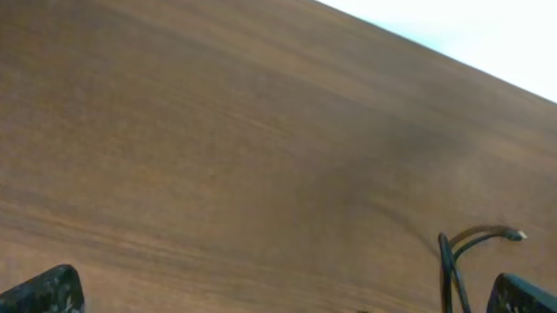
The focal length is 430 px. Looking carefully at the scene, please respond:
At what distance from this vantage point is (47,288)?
8.3 centimetres

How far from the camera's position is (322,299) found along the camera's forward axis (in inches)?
16.71

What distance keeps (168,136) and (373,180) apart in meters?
0.240

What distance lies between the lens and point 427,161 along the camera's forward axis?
0.540 metres

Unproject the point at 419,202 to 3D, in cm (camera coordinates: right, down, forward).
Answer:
(17.1, 5.6, 50.9)

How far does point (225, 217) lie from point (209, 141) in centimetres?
8.5

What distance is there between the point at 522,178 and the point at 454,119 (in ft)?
0.409

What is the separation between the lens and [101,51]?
0.468 meters

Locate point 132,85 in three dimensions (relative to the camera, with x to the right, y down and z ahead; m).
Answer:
(-0.158, -0.077, 0.463)

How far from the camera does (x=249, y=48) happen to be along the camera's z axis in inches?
20.95

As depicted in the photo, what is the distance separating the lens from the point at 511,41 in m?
0.593

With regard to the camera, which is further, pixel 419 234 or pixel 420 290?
pixel 419 234

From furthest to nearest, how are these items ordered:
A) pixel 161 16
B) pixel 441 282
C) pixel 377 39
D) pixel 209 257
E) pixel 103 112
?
pixel 377 39 → pixel 161 16 → pixel 441 282 → pixel 103 112 → pixel 209 257

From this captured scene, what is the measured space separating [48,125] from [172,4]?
213 mm

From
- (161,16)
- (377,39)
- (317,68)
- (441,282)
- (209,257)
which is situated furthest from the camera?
(377,39)

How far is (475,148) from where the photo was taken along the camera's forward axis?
57.5cm

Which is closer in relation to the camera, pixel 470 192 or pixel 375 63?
pixel 470 192

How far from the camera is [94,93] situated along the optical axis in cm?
44.6

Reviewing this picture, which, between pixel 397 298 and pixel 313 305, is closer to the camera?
pixel 313 305

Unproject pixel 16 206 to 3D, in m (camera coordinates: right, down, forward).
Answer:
(-0.230, 0.044, 0.379)

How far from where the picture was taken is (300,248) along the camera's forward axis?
0.440 meters

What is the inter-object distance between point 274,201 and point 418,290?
0.184 m

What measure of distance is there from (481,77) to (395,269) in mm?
360
